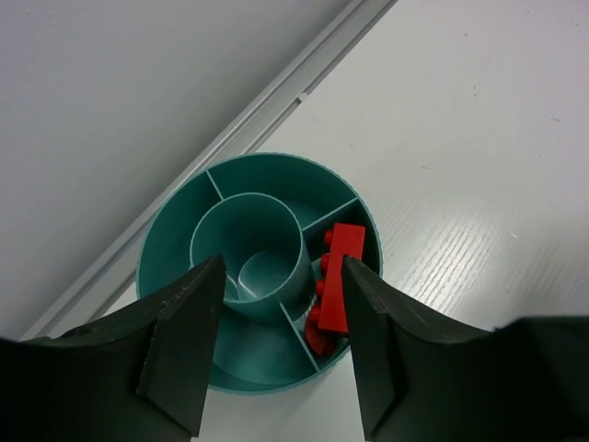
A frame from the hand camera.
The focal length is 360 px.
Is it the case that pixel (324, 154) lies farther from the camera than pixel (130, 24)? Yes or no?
Yes

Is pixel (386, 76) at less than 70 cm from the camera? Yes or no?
Yes

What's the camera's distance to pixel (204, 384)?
Roughly 12.0 cm

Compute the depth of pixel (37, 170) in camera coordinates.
Roughly 27.3 cm

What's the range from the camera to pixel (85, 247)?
Roughly 34.6 cm

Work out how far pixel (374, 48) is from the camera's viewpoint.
Roughly 39.7 cm

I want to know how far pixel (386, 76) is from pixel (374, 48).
Roughly 4.4 cm

